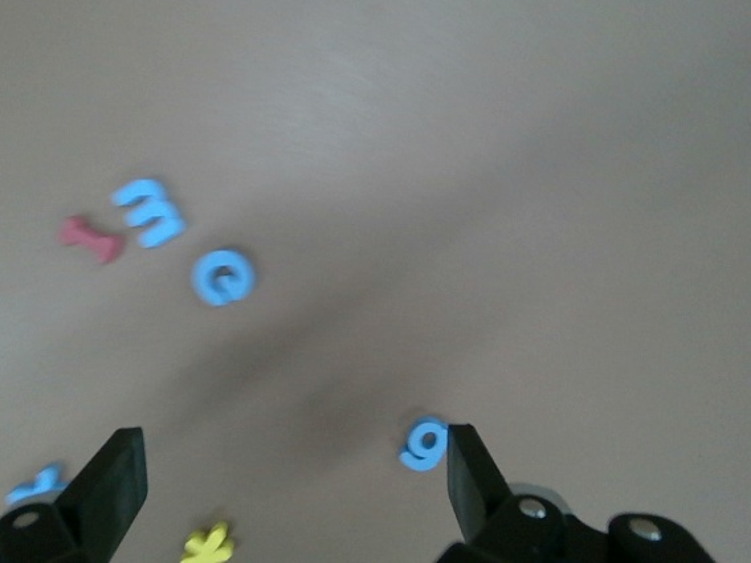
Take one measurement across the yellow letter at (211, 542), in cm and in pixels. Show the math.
Real span ≈ 2.9 cm
Endpoints: (187, 542), (232, 542)
Span in pixels = 232 - 187 = 45 px
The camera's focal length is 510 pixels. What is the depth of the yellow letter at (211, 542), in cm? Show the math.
Distance from the camera = focal length * real span / span in pixels = 510 * 2.9 / 45 = 32.9 cm
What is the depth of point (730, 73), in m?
0.302
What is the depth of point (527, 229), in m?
0.315
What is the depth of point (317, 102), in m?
0.298
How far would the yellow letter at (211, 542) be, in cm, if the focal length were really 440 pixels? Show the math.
Distance from the camera = focal length * real span / span in pixels = 440 * 2.9 / 45 = 28.4 cm
